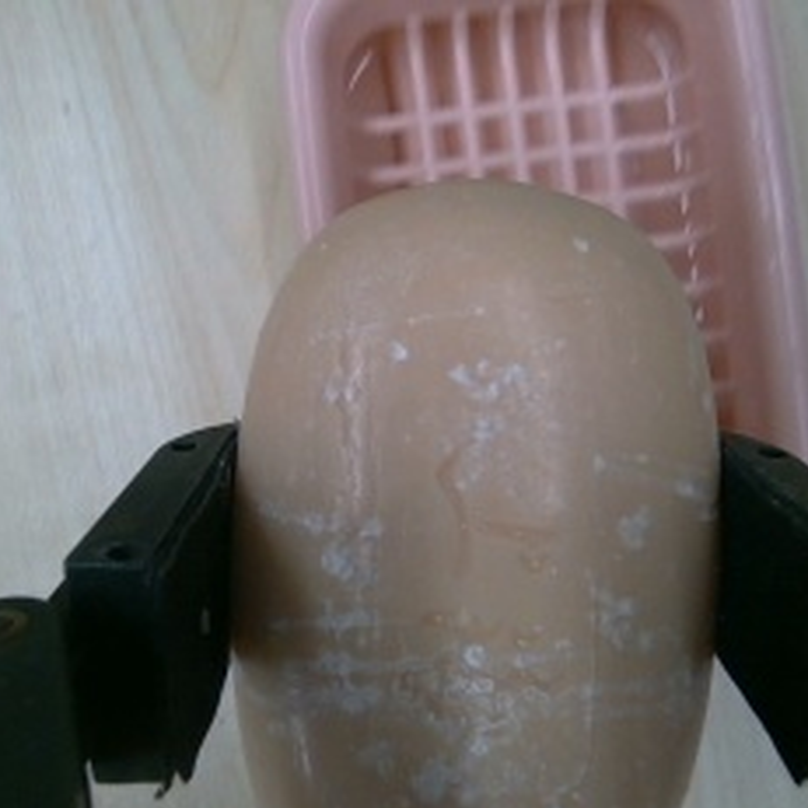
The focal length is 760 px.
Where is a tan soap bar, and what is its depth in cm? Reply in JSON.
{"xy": [470, 603], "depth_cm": 6.8}
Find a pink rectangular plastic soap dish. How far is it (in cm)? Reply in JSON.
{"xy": [599, 99], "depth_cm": 14.2}
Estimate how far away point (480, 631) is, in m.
0.068
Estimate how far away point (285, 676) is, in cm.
7.5
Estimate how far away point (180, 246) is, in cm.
16.5
